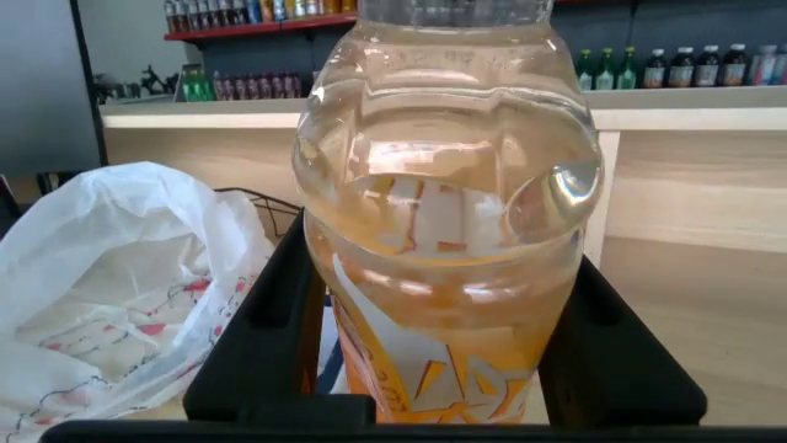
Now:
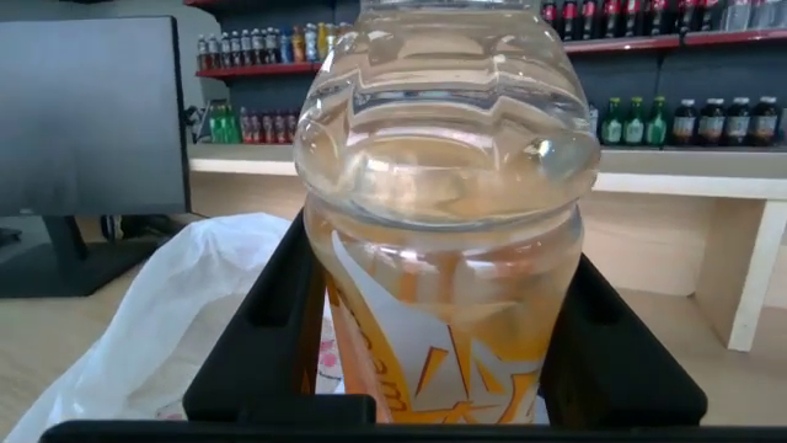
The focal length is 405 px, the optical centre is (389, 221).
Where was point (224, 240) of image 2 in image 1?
[116, 190]
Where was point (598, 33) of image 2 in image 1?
out of view
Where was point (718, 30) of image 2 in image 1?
out of view
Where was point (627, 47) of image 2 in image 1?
out of view
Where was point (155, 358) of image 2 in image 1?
[46, 297]
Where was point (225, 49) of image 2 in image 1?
[193, 10]
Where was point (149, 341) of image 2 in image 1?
[38, 282]
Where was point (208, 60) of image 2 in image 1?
[176, 23]
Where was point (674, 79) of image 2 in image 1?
[646, 28]
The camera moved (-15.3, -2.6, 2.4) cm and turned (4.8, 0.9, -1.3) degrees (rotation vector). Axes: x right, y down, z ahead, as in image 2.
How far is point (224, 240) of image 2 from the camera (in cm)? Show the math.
In image 1: (116, 190)
Lens distortion: small
Corrected for the turn = (116, 190) rotated by (-4.8, -0.9, 1.3) degrees = (108, 218)
Shift in x = 108 - 224 = -116 px
Pixels from centre = 108 - 389 = -281 px
Depth = (focal length * move right - pixels from centre * move ahead) / shift = (405 * (-15.3) - (-281) * 2.4) / (-116) = (-6196.5 - (-674.4)) / (-116) = -5522.1 / (-116) = 47.6 cm
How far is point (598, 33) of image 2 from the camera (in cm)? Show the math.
In image 1: out of view, so can't triangulate
Depth by eye ≈ 154.5 cm
